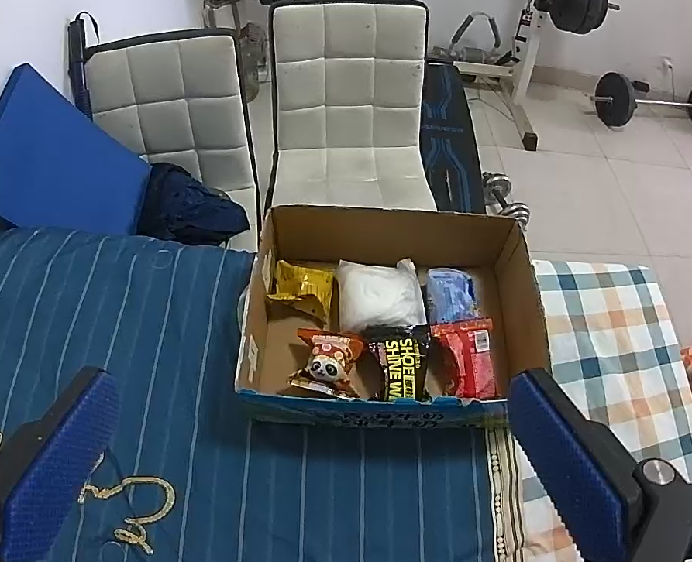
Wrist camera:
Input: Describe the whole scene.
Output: An open cardboard box holding several packaged items sits on a bed-like surface covered with striped and checked fabric. Behind it are two pale padded seats, and weights and other exercise gear rest on a tiled floor. Two blue gripper fingers reach in from the lower left and right.
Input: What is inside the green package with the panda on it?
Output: The panda package is red and orange, not green, and its contents can't be seen.
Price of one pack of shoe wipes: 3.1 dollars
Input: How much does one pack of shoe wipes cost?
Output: One pack of shoe wipes costs 3.1 dollars.
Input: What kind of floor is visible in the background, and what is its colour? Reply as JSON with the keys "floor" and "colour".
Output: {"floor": "tile", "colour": "light beige"}
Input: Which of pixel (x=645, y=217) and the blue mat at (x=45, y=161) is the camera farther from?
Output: From the camera's viewpoint, the farther of pixel (x=645, y=217) and the blue mat at (x=45, y=161) is pixel (x=645, y=217).
